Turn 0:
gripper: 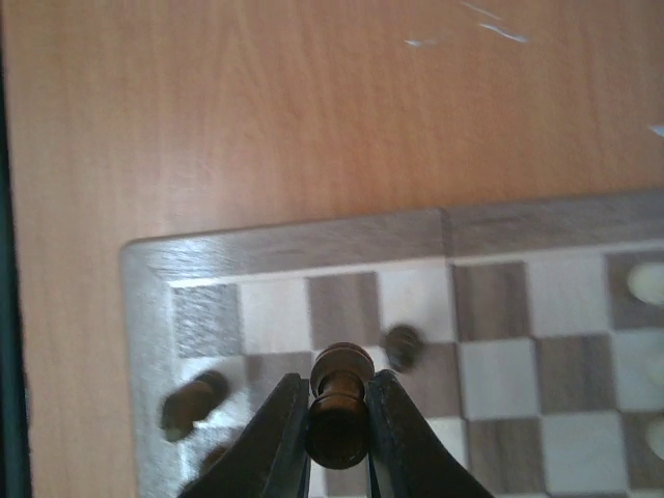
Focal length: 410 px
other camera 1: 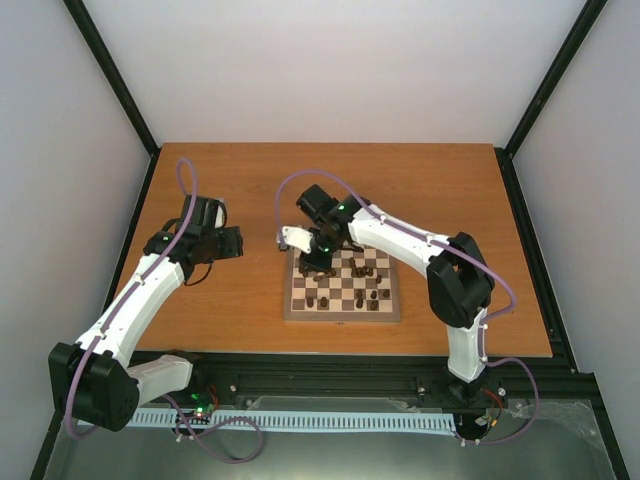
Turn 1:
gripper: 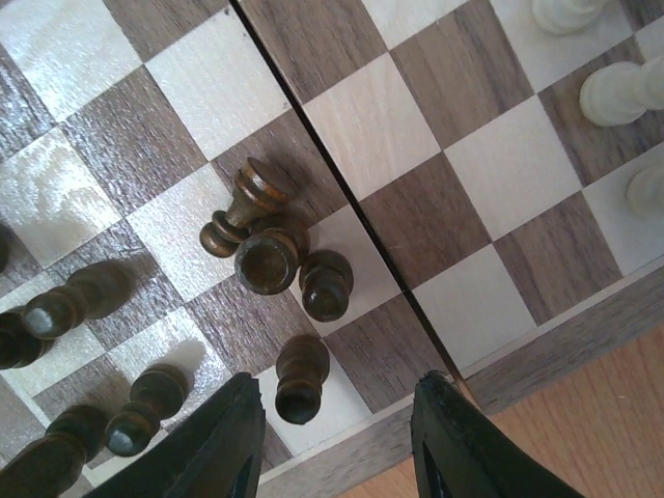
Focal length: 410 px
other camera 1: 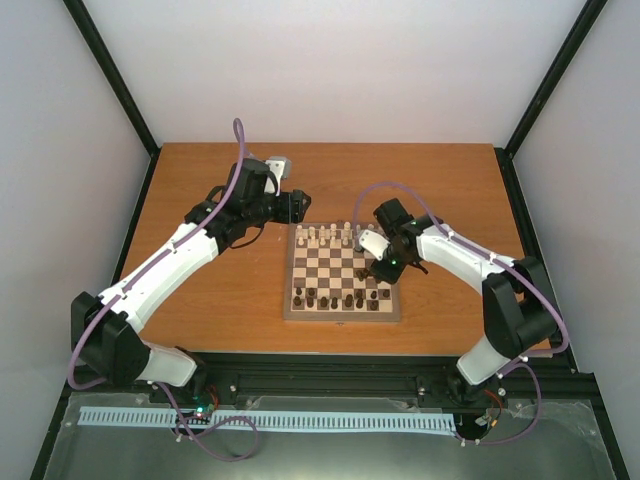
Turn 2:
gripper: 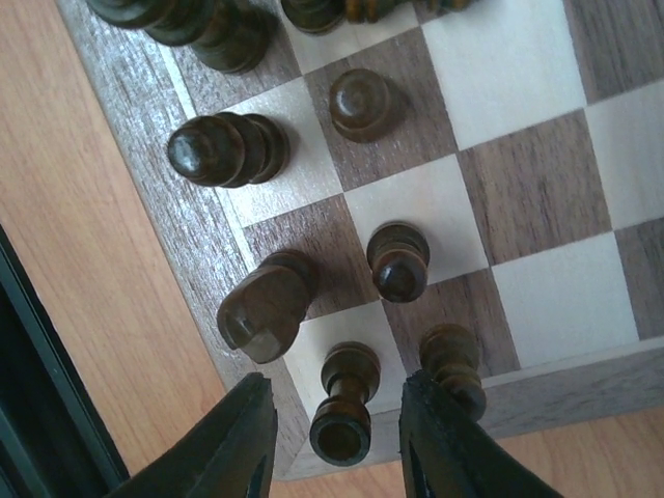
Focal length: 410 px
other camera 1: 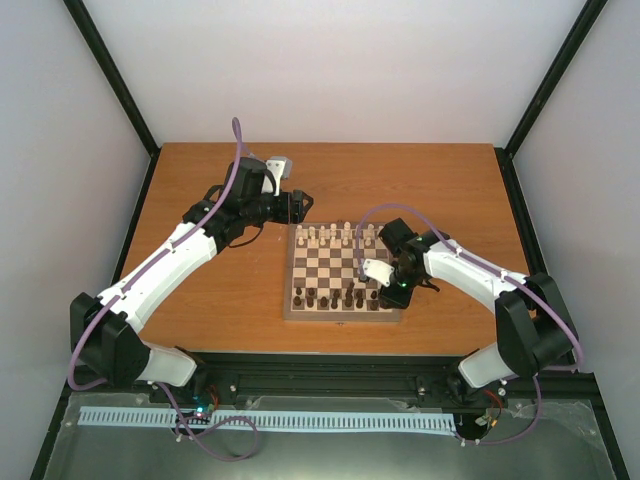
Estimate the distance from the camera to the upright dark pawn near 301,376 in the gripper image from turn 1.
around 10.5 centimeters
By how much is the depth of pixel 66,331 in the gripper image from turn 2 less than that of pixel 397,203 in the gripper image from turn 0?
3.4 centimeters
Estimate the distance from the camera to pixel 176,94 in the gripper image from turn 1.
around 11.0 centimeters
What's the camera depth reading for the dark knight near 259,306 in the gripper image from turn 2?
around 7.9 centimeters
